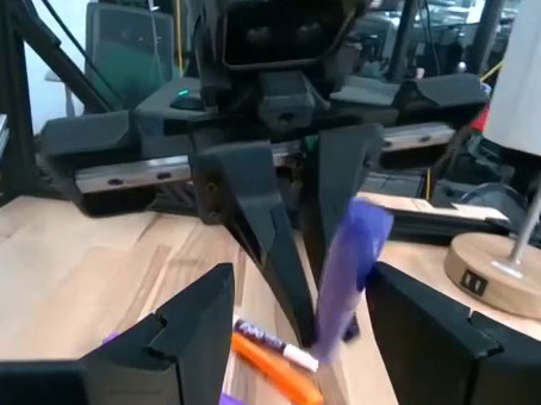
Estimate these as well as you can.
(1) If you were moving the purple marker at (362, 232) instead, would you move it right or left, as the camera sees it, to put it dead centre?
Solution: left
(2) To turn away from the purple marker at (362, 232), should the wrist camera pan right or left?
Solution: left
